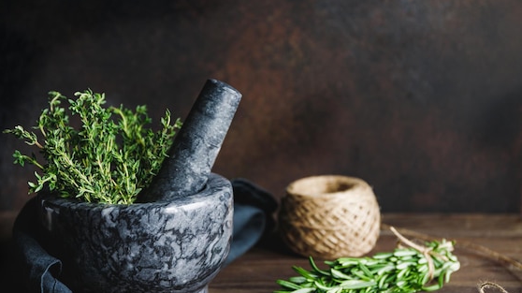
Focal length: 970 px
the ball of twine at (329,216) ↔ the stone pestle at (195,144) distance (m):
0.166
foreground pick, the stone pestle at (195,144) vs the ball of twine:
stone pestle
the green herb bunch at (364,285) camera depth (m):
0.744
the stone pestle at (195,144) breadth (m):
0.033
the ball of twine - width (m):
0.085
